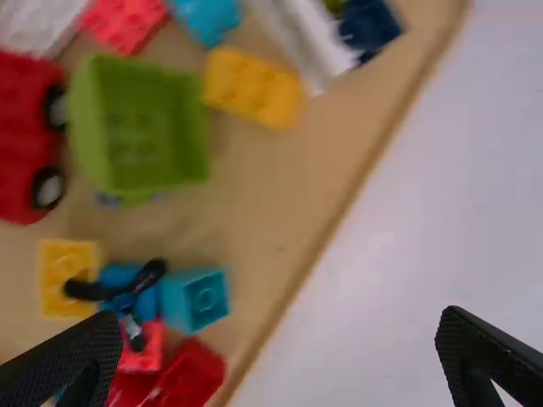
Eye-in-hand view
Find the depth of the green open box. I need it in inches. Round it. Tell me briefly.
Approximately 7 inches.
Determine whether the orange-yellow brick is narrower than 0.6 inches. Yes or no?
no
